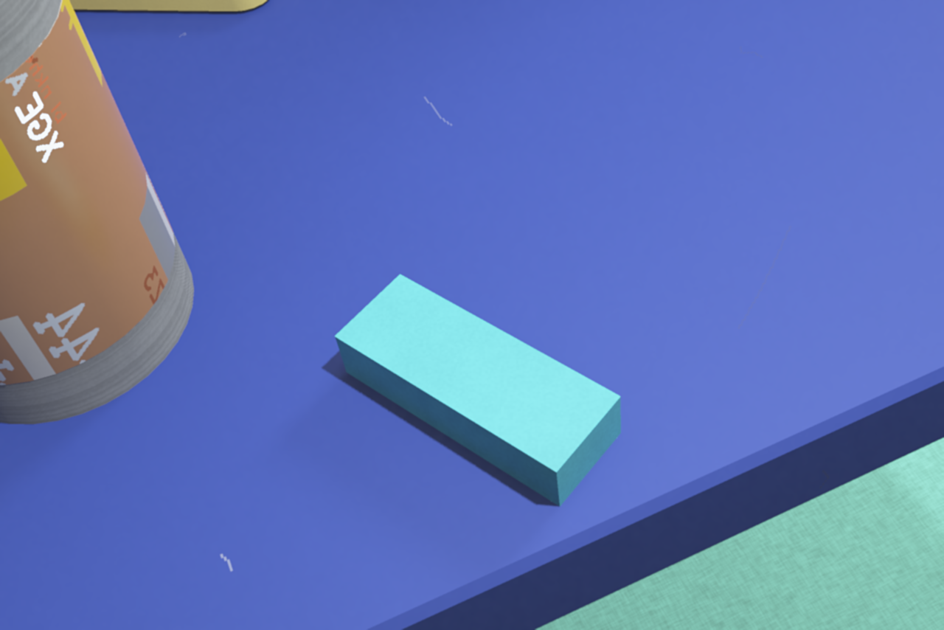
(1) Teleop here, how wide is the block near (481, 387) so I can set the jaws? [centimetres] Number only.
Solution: 2.4
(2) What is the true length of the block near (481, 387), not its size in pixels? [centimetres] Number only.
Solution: 6.0
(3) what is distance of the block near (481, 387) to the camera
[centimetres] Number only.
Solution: 22.6
